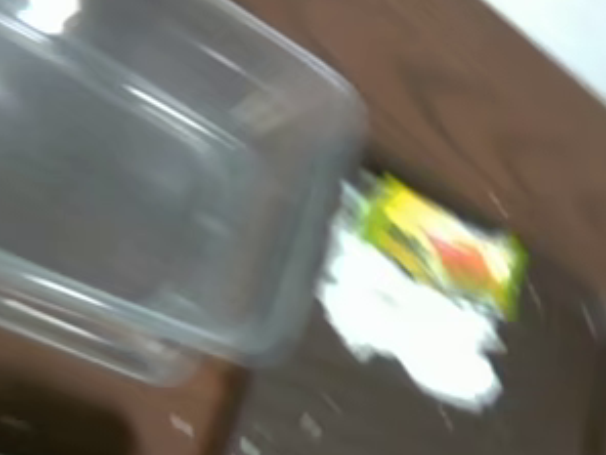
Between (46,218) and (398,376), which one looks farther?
(398,376)

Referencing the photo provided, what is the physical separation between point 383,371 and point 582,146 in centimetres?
28.4

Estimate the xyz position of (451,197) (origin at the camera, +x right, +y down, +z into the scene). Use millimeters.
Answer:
(104, -20, 464)

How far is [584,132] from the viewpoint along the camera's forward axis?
21.96 inches

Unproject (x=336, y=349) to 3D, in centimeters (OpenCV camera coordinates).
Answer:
(2.0, 7.2, 38.8)

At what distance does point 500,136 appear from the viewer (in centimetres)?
50.2

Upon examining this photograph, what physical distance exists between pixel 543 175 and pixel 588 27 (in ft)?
0.385

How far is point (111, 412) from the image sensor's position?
31.9cm

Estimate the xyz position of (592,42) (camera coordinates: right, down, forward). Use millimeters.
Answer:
(229, -146, 527)

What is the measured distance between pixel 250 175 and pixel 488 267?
0.182 metres

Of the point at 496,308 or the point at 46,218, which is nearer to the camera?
the point at 46,218

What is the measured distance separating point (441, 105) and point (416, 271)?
0.424ft

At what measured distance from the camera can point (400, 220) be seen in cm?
41.7

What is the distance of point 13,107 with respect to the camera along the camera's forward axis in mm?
321

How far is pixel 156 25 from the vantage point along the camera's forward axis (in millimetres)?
305

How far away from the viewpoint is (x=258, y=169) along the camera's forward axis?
0.377m

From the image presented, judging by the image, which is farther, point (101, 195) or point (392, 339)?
point (392, 339)

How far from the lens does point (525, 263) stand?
1.591 ft

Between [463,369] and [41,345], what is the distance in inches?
10.36

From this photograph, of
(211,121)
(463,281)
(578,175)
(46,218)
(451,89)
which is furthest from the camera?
(578,175)

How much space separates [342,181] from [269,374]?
4.91 inches

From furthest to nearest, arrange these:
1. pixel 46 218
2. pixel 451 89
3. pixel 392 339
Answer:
pixel 451 89, pixel 392 339, pixel 46 218

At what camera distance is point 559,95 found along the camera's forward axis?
550 mm
